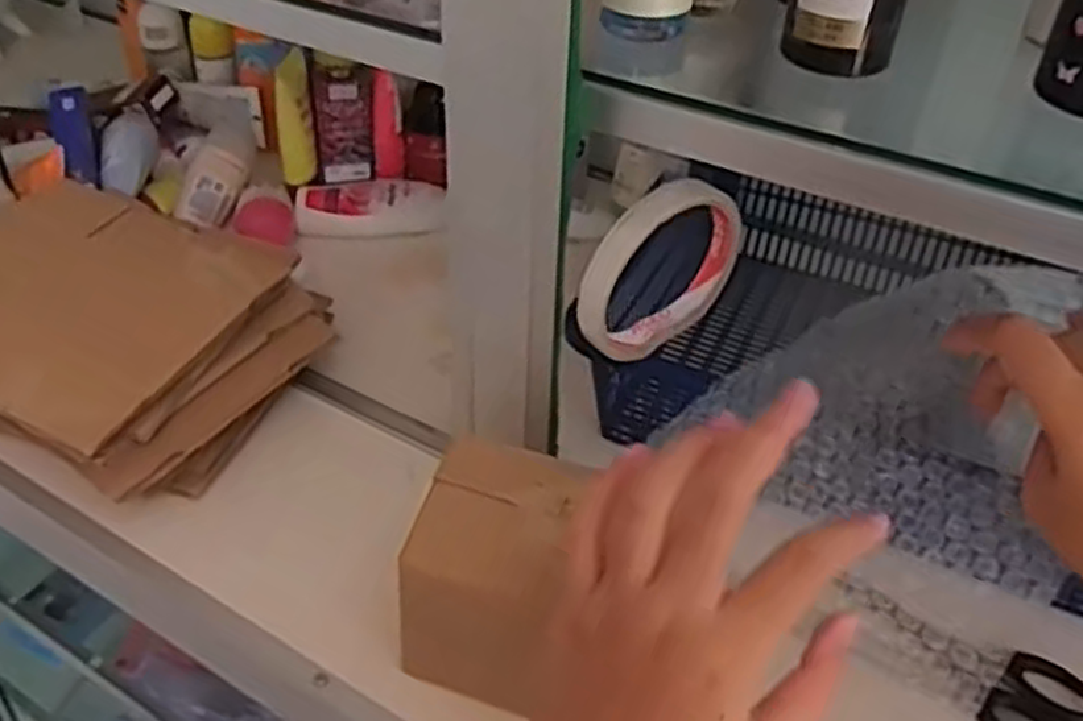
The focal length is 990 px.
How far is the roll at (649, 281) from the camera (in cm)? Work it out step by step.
Edges: (714, 186), (600, 356)
True size ≈ 9.3 cm
Apparent size = √((714 - 600)² + (356 - 186)²) = 205 px
Depth = focal length · true size / apparent size = 990 · 9.3 / 205 = 44.9 cm
